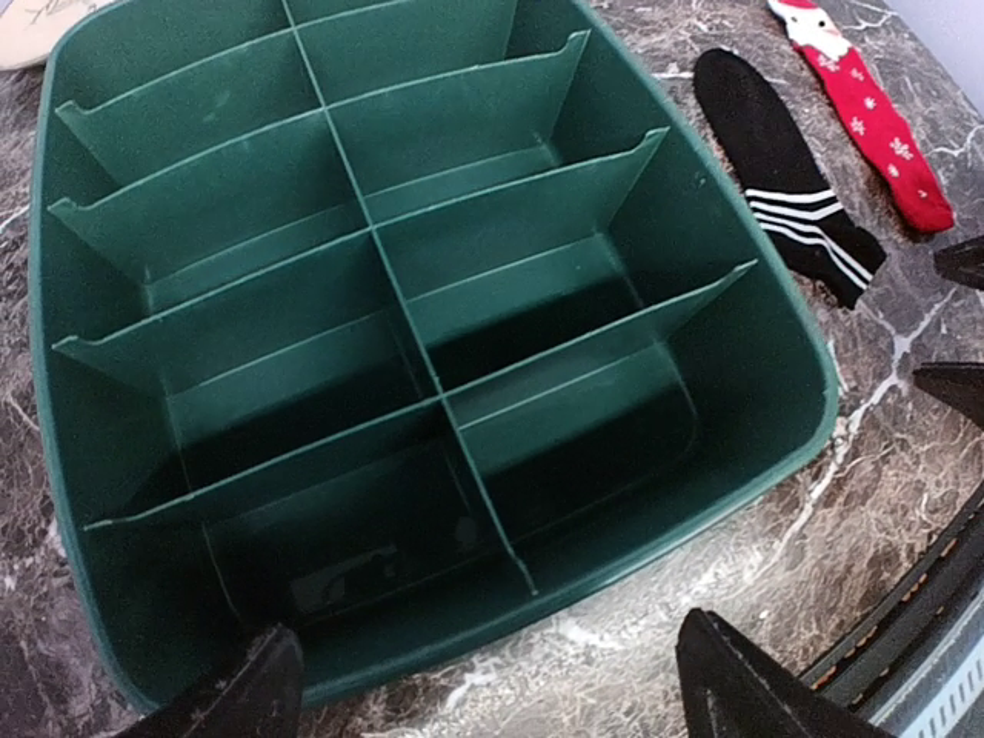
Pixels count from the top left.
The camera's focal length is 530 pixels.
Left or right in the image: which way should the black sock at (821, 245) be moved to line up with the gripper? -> left
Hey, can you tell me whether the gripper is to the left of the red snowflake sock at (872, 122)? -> Yes
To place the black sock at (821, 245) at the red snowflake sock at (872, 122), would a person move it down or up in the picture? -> up
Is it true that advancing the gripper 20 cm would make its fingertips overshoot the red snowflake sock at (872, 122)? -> No
